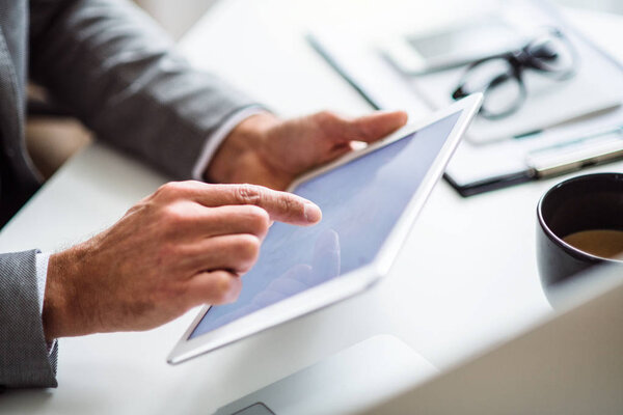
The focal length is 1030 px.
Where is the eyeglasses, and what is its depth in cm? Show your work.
Pixel: (512, 71)
Edge pixels: (454, 99), (572, 46)
Size in pixels = √((572 − 454)² + (99 − 46)²) = 129 px
Real size ≈ 12.7 cm
Distance from the camera = focal length × real size / size in pixels = 1030 × 12.7 / 129 = 101.4 cm
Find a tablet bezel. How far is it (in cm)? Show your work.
Pixel: (351, 277)
Edge pixels: (167, 361), (479, 106)
Size in pixels = √((479 − 167)² + (361 − 106)²) = 403 px
Real size ≈ 26.2 cm
Distance from the camera = focal length × real size / size in pixels = 1030 × 26.2 / 403 = 67.0 cm
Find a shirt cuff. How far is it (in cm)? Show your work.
Pixel: (42, 286)
Edge pixels: (39, 252), (50, 355)
Size in pixels = √((50 − 39)² + (355 − 252)²) = 104 px
Real size ≈ 7.6 cm
Distance from the camera = focal length × real size / size in pixels = 1030 × 7.6 / 104 = 75.3 cm
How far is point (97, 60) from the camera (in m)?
1.017
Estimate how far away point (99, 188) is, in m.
0.929
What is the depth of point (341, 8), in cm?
121.0
